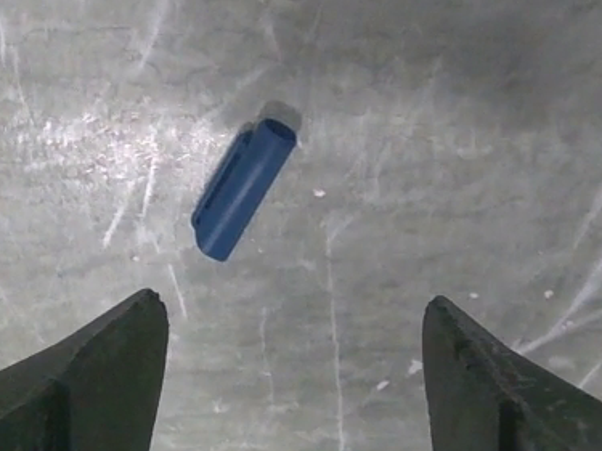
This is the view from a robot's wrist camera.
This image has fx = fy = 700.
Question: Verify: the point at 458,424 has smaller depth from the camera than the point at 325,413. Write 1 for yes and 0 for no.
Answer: 1

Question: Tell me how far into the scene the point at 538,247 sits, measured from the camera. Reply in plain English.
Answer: It's 20.3 centimetres away.

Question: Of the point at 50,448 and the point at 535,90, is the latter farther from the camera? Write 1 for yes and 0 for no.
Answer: 1

